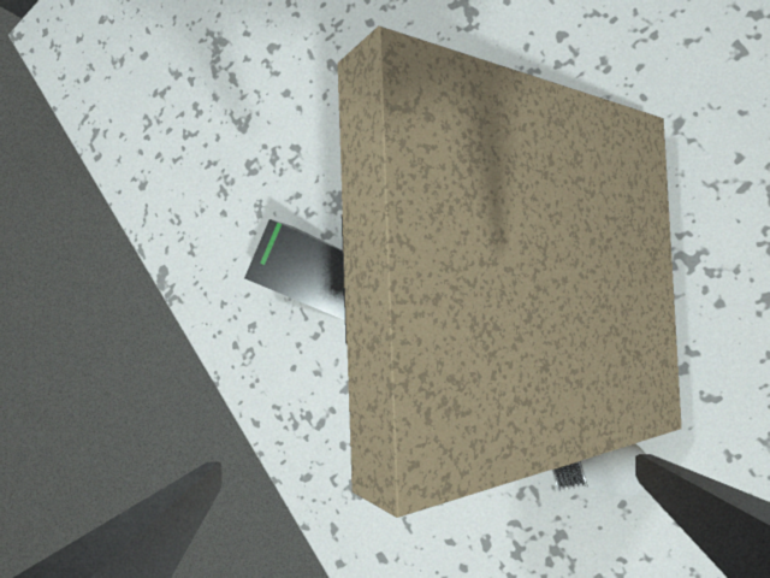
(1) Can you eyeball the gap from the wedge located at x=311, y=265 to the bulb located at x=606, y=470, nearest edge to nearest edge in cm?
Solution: 16.0
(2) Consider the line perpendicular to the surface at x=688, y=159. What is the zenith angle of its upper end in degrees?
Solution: 0
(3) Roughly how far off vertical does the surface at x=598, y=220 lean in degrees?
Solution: 41
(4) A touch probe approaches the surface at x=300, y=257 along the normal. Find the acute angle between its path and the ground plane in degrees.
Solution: 62
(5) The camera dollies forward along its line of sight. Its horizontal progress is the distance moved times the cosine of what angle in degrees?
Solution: 74
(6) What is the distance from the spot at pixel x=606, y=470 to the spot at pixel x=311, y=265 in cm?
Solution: 21.8
